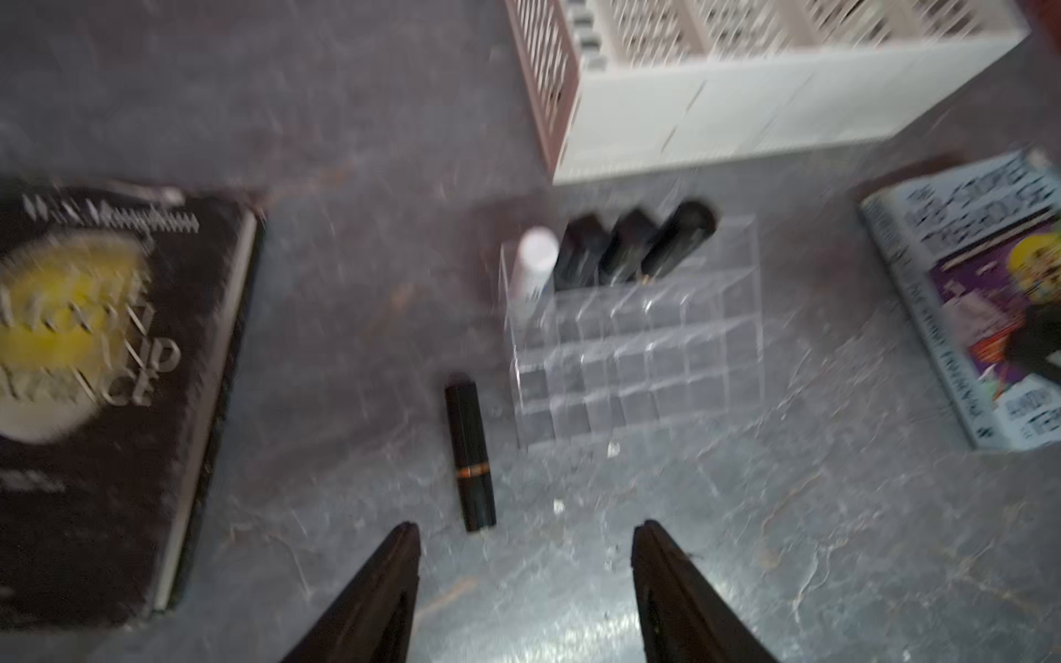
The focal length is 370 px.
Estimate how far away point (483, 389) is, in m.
0.241
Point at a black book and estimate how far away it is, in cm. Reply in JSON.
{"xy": [127, 263], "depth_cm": 21.4}
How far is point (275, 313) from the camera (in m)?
0.237
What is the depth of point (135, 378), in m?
0.200
